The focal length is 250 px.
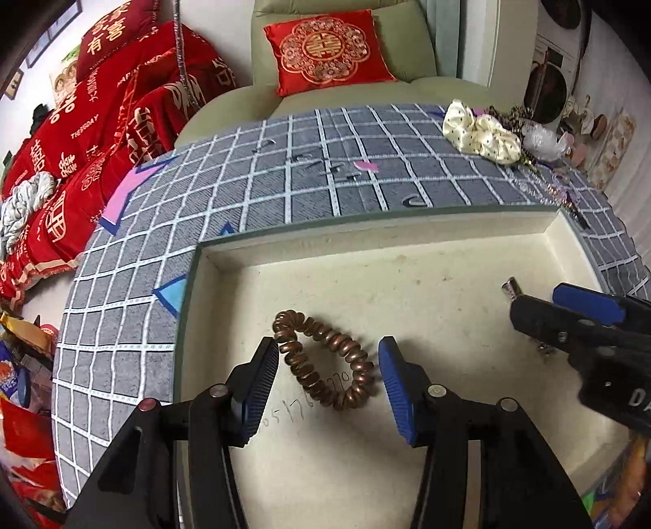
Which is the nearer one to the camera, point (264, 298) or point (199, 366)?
point (199, 366)

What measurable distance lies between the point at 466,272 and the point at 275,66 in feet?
3.217

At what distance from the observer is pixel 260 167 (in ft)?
0.788

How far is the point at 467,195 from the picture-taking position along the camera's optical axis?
7.68 inches

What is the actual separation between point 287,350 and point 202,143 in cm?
35.0

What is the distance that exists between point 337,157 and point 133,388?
27.8 cm

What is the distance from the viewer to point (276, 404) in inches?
4.85

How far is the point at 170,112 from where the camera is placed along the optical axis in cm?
51.9

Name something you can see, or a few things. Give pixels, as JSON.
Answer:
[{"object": "cream tray", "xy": [562, 228]}, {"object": "brown coil hair tie", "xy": [324, 364]}]

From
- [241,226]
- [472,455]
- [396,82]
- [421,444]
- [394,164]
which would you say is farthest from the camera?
[396,82]

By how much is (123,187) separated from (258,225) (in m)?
0.309

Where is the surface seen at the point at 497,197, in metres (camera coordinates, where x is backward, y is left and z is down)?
(-0.191, -0.162, -0.077)

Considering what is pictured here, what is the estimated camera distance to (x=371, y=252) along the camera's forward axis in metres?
0.167

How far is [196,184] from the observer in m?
0.244

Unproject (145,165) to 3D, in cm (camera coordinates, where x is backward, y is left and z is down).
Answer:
(-31.0, 31.0, -19.2)

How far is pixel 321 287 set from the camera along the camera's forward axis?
0.519 feet

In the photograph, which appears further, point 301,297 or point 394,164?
point 394,164

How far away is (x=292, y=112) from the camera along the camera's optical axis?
57.9 centimetres
